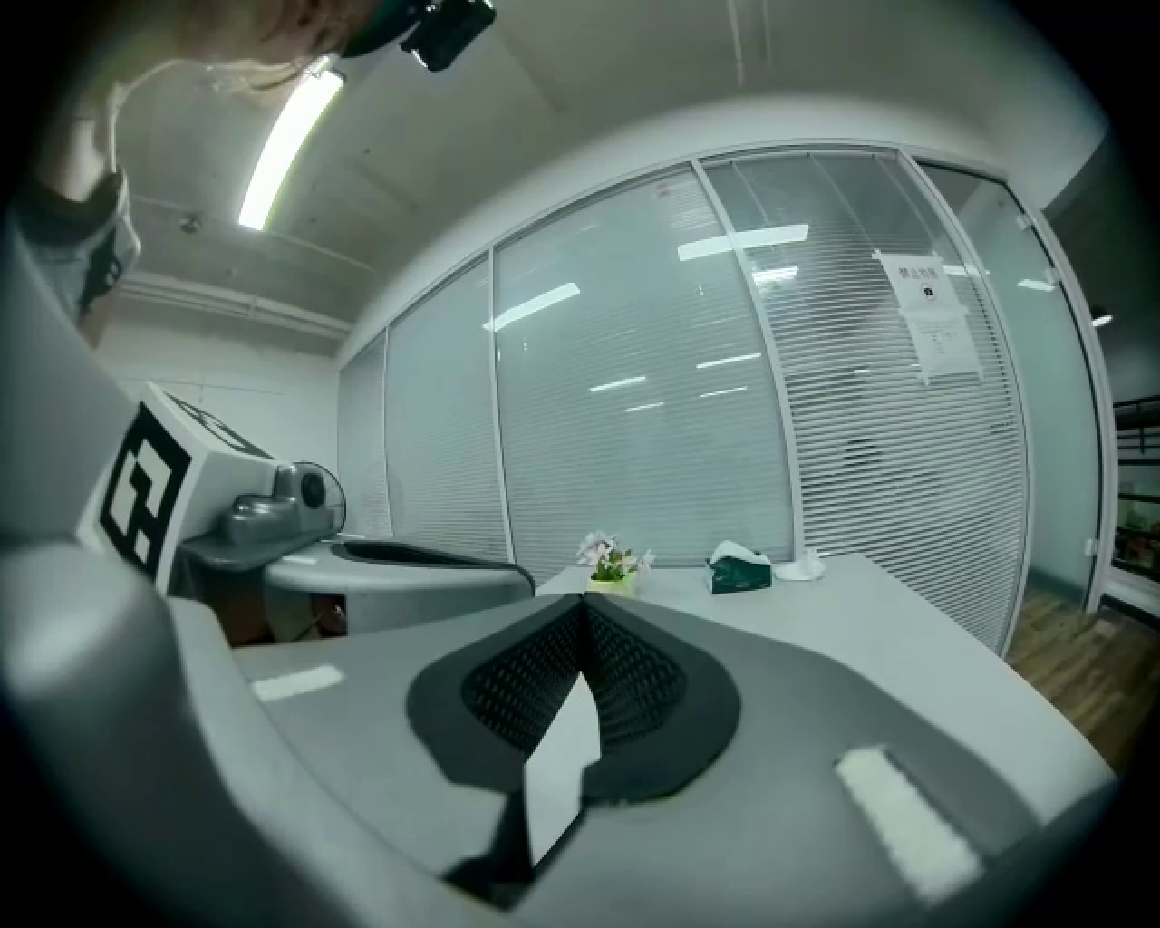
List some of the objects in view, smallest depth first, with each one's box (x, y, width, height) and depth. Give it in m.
1. white crumpled tissue: [774, 549, 52, 33], 0.553 m
2. green tissue box: [705, 556, 67, 38], 0.607 m
3. potted flower: [578, 533, 76, 63], 0.618 m

